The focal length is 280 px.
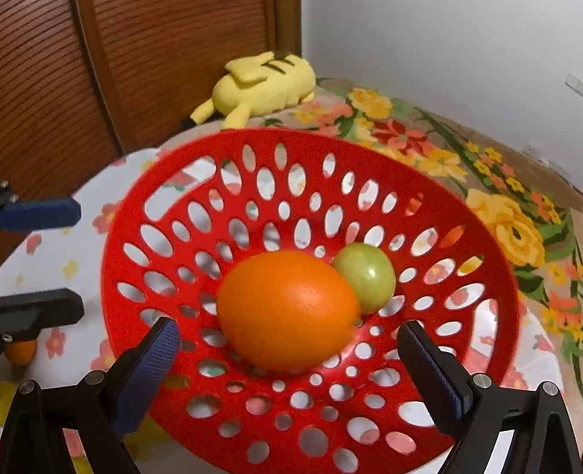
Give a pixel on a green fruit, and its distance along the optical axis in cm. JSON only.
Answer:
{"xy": [367, 274], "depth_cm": 18.7}

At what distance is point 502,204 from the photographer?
0.67m

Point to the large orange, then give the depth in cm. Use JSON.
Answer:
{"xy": [289, 310], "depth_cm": 14.0}

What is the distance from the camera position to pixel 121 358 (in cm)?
7.2

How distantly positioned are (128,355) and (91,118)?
80.8 cm

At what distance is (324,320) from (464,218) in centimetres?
11.9

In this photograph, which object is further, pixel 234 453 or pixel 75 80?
pixel 75 80

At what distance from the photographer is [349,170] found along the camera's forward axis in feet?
0.73

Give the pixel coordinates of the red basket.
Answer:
[151,218]

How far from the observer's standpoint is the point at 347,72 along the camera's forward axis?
175.4 cm

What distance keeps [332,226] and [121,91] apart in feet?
2.36

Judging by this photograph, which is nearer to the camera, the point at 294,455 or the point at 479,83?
the point at 294,455

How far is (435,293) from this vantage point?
0.17 metres

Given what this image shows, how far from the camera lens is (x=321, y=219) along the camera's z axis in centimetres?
24.1

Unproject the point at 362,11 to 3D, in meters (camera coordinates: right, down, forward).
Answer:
(0.467, -1.482, 1.323)

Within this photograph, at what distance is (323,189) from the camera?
0.23 m

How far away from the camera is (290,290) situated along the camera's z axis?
143mm

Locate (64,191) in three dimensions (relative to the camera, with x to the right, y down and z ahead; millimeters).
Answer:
(-666, -139, 606)

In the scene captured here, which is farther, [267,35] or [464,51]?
[464,51]

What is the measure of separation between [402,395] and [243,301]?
108 millimetres
